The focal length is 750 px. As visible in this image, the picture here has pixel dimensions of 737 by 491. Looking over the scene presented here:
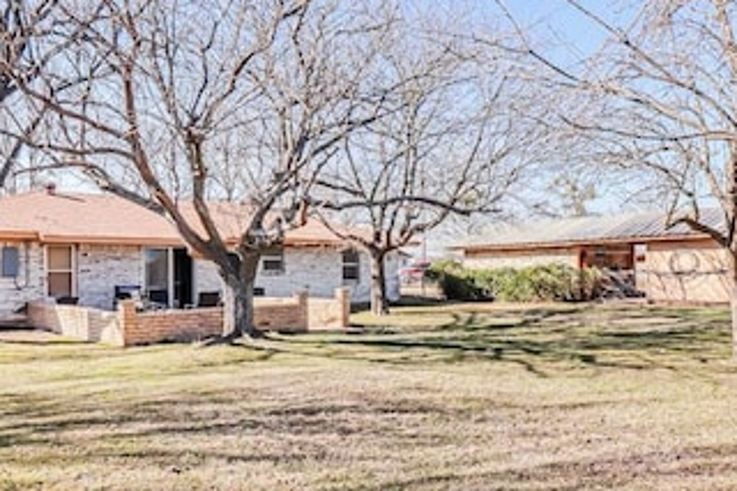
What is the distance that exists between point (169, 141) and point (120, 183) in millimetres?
1118

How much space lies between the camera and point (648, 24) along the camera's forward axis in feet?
22.9

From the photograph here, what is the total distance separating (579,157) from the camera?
1009 centimetres

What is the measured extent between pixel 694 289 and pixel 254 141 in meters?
17.7

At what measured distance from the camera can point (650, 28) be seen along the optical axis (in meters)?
7.10

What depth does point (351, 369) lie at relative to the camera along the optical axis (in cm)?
1060

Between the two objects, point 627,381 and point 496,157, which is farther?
point 496,157

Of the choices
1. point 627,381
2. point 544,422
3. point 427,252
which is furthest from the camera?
point 427,252

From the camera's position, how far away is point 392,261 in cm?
3006

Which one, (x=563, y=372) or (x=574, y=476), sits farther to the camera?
(x=563, y=372)

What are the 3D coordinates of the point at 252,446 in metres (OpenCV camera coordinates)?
(-0.95, 1.63, 6.04)

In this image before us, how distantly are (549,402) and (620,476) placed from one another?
2818 mm

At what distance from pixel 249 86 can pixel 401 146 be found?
7737mm

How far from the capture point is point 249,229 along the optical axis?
44.1ft

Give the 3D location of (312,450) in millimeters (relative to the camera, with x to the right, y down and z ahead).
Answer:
(-449, 1626, 5897)

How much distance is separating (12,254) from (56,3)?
11.1 m

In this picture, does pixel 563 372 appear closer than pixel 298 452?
No

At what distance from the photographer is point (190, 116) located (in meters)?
11.9

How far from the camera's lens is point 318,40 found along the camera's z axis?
484 inches

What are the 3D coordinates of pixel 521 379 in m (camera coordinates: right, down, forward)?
(1.95, 1.72, 9.66)

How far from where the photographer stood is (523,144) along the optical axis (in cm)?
1461

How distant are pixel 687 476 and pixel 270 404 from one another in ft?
13.8

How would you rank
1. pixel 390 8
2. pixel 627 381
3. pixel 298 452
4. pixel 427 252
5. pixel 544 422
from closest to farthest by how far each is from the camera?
pixel 298 452 < pixel 544 422 < pixel 627 381 < pixel 390 8 < pixel 427 252
